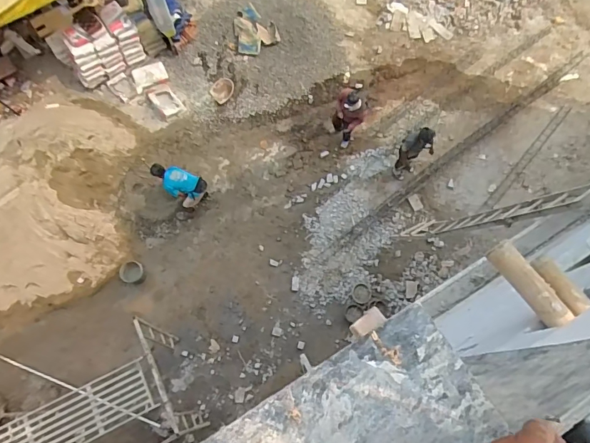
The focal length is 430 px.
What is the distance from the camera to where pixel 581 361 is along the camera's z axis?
1.792 ft

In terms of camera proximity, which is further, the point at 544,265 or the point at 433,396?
the point at 544,265

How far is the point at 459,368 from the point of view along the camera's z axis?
0.423 metres

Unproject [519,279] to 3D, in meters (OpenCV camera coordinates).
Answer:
(0.537, 0.139, 1.030)

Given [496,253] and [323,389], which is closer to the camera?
[323,389]

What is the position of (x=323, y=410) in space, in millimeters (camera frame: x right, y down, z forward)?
(27, 180, 407)

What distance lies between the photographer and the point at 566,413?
17.45 inches

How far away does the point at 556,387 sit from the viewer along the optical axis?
519 millimetres

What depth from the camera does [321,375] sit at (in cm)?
41.7

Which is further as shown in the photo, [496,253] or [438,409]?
[496,253]

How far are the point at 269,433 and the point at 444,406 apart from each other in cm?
16.9

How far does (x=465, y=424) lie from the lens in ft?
1.334

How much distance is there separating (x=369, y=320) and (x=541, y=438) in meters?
0.219

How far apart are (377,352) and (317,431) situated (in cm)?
9.3

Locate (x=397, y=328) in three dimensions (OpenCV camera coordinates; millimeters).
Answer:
(104, 109, 436)

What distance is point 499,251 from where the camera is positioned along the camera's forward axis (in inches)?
41.45

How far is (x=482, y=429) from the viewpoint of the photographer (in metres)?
0.404

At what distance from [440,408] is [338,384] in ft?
0.326

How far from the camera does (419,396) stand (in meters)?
0.414

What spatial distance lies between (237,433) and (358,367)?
130mm

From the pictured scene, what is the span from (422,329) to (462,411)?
82mm
